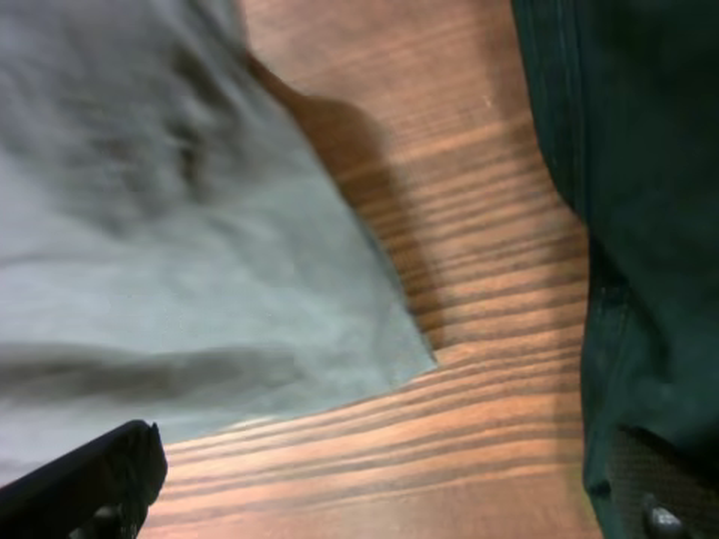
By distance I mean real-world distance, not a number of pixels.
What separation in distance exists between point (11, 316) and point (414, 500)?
0.607 feet

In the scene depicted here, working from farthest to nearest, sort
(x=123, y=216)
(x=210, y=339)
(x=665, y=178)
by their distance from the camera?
1. (x=210, y=339)
2. (x=123, y=216)
3. (x=665, y=178)

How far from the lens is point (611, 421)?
6.43 inches

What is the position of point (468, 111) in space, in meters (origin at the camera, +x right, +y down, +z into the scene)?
(0.029, -0.042, 0.126)

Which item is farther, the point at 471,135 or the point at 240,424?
the point at 240,424

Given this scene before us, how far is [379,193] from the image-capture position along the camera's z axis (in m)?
0.143

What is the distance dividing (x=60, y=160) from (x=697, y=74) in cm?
17.4

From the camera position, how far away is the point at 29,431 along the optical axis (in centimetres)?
23.3

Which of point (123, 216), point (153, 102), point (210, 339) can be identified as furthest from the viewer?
point (210, 339)

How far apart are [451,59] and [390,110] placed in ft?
0.066

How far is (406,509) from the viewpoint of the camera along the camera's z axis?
22.7cm

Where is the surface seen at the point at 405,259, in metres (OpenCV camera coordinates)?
(0.015, -0.003, 0.154)

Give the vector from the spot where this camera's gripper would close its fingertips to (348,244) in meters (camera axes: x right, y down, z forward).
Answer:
(-0.008, -0.042, 0.058)

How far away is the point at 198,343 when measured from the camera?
0.611 feet

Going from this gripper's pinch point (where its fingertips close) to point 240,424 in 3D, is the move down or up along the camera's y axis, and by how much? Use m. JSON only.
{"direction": "down", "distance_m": 0.031}

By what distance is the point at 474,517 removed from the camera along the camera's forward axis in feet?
0.731

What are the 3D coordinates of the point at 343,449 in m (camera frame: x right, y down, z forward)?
(-0.006, 0.077, 0.209)

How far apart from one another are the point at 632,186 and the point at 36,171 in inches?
6.81

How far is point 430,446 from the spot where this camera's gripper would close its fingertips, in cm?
11.6

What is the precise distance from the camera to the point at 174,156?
14.6 centimetres

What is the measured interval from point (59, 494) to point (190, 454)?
17.1 cm

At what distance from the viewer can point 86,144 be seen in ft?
0.488

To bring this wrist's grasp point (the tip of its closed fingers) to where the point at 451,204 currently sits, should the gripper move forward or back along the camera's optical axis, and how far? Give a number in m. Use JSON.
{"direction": "forward", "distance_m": 0.046}

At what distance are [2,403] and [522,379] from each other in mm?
226

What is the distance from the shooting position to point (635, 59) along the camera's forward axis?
10.3 cm

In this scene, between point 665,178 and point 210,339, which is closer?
point 665,178

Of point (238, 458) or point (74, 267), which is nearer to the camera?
point (74, 267)
